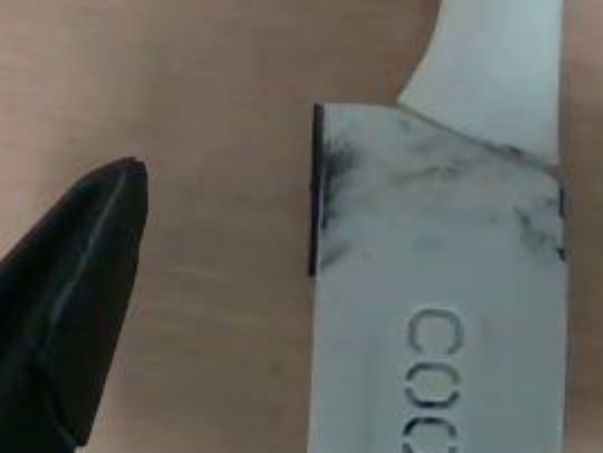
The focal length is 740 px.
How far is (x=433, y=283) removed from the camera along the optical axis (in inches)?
4.75

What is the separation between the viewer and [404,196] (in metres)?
0.123

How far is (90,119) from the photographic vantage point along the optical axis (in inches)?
6.00

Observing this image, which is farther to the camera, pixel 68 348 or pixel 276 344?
pixel 276 344

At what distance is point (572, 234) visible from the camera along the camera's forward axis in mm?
140

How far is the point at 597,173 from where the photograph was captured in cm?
14.2

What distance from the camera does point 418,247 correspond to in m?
0.122

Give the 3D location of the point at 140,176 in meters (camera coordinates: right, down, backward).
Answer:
(-0.027, -0.008, -0.126)

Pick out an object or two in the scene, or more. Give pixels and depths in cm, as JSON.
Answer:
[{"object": "knife", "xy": [438, 359], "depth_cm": 11.9}]

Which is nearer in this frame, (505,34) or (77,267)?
(77,267)

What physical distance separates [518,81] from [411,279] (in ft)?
0.136

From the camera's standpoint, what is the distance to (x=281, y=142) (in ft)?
0.489

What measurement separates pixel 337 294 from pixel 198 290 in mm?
34

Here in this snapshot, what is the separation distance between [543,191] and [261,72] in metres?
0.063

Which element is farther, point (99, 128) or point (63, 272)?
point (99, 128)

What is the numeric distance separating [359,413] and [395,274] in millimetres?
23

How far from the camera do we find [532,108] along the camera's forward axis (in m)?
0.129

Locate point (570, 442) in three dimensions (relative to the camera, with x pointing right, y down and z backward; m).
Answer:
(0.050, 0.041, -0.134)
